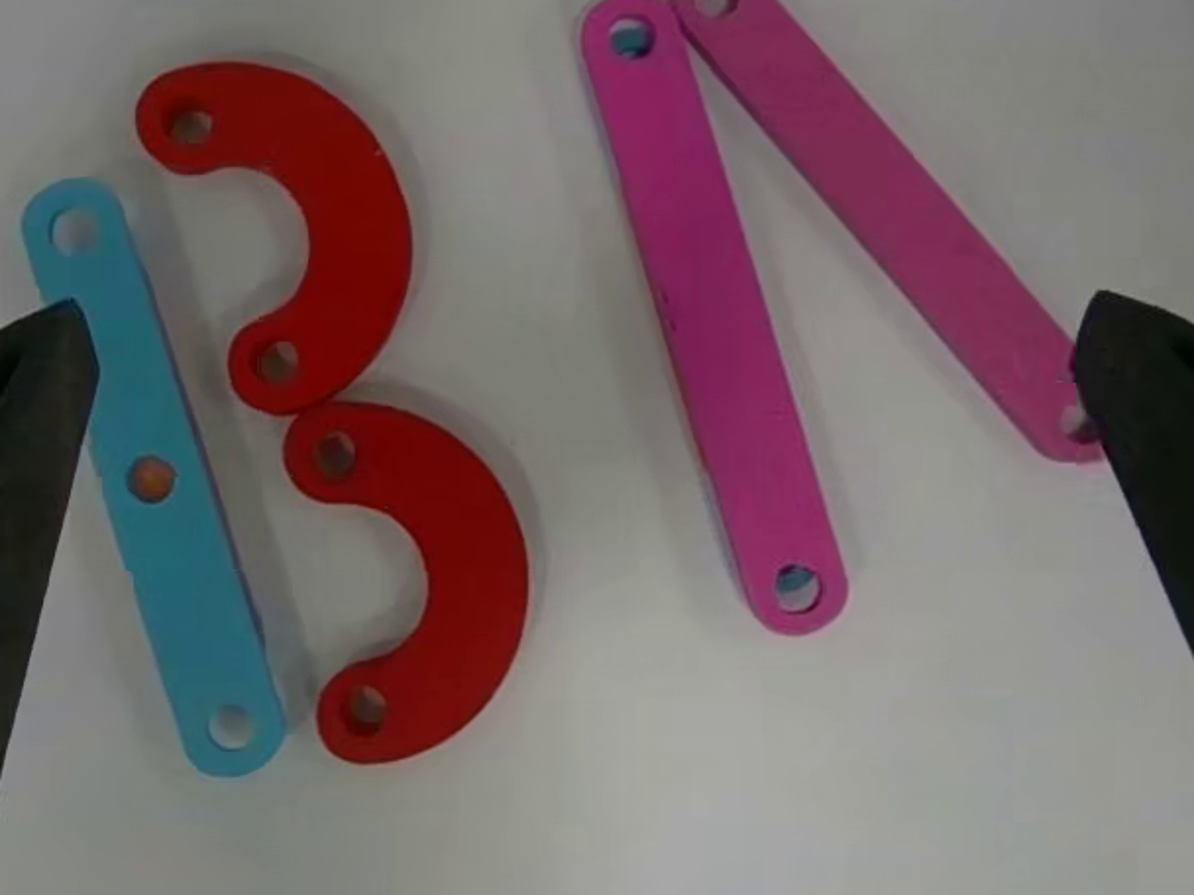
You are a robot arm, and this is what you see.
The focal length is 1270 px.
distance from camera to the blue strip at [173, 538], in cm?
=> 24.6cm
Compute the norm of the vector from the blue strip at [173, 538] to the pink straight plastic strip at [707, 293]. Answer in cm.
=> 11.5cm
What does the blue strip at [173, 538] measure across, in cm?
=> 2.1cm
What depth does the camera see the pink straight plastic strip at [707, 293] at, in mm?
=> 252mm
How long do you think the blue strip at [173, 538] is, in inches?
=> 4.7in
